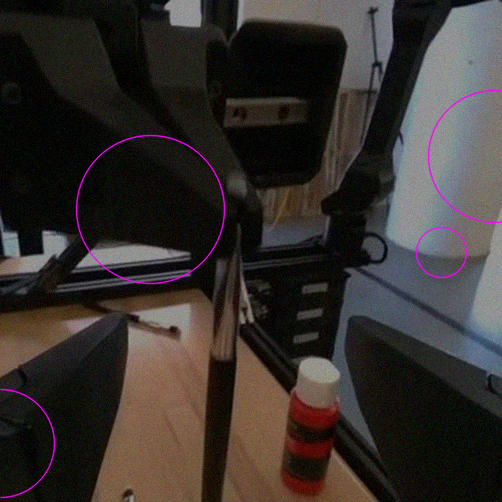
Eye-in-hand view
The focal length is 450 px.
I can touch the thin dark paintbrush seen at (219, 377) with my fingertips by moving 4 mm left, 4 mm down and 12 mm back.
